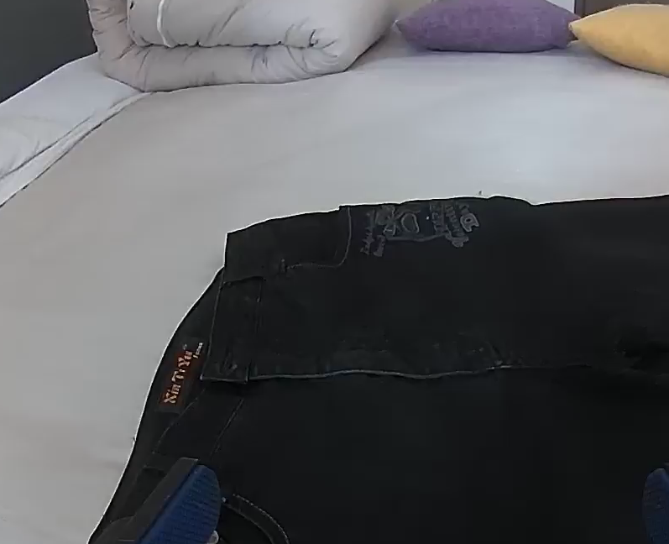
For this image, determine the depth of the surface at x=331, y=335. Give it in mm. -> 320 mm
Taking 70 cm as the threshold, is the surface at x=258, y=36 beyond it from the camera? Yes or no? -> yes
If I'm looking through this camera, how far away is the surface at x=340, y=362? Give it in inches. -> 11.8 in
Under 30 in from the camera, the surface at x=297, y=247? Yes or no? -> yes
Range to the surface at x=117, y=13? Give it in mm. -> 1055 mm
